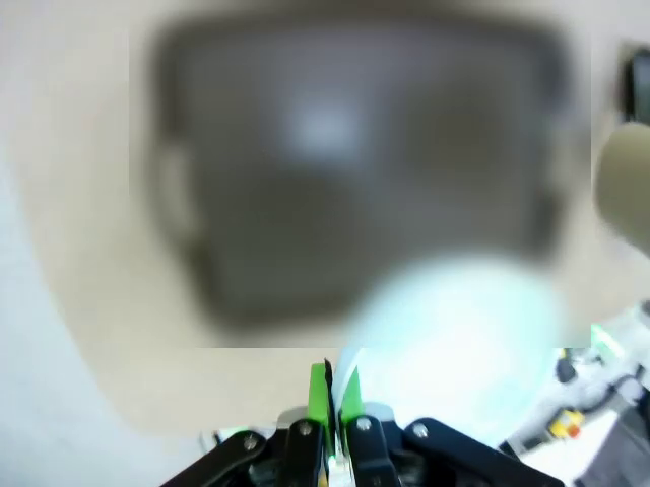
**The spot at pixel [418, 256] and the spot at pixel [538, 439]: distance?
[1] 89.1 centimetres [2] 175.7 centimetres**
[1]

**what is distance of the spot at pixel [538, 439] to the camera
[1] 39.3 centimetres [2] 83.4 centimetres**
[2]

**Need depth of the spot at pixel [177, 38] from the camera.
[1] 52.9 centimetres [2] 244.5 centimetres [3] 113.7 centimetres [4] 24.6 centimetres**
[4]

